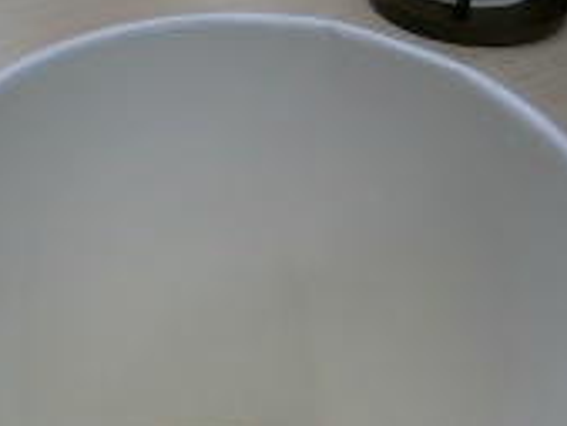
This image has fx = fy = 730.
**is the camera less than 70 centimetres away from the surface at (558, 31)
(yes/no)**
yes

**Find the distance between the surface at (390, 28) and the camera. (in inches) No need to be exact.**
16 inches

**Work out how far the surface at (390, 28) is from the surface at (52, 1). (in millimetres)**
187 millimetres

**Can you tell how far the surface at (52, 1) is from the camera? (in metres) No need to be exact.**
0.39 metres

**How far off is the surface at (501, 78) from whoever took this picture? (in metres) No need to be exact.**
0.37 metres

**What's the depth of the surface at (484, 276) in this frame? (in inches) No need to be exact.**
4 inches

